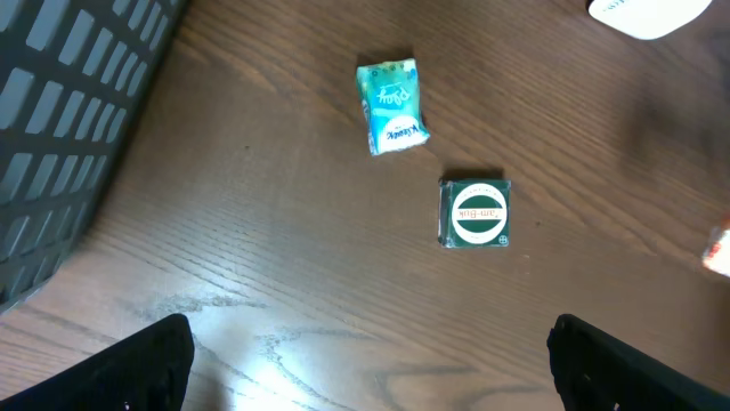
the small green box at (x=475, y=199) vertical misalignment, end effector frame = down: 7.3 cm
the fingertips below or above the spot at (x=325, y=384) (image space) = above
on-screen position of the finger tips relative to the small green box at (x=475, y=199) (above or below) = below
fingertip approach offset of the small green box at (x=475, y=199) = 24.0 cm
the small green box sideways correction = right: 10.0 cm
